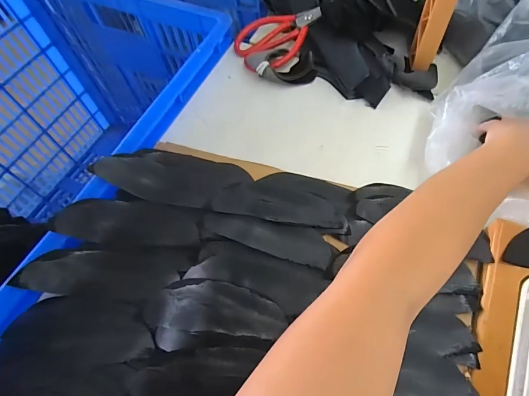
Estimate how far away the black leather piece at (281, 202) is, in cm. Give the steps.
Edge pixels: (215, 196), (347, 220)
Physical size ≈ 15.4 cm
Size in the image = √((347 - 215)² + (220 - 196)²) = 134 px
Focal length ≈ 340 px
Depth = focal length · physical size / size in the image = 340 · 15.4 / 134 = 39.1 cm
